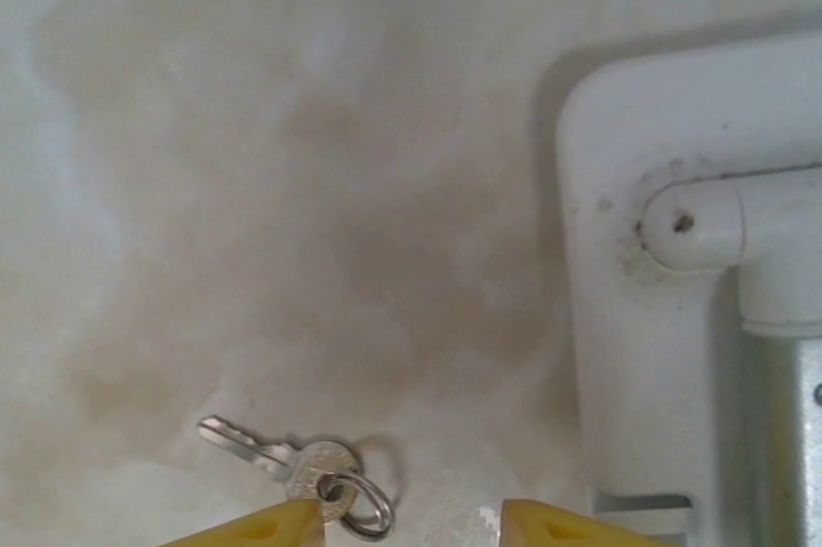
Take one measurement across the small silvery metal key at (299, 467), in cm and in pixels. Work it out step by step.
Physical span ~ 1.2 cm
Endpoints: (285, 489), (320, 439)
Apparent span = sqrt((320 - 285)**2 + (489 - 439)**2) = 61 px
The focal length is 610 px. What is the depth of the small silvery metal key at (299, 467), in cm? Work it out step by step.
Distance = focal length * physical span / apparent span = 610 * 1.2 / 61 = 12.0 cm
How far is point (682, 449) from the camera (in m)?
0.096
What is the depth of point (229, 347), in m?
0.117
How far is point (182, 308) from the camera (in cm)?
11.8
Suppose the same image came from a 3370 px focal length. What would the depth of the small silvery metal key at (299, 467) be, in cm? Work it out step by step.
Distance = focal length * physical span / apparent span = 3370 * 1.2 / 61 = 66.3 cm
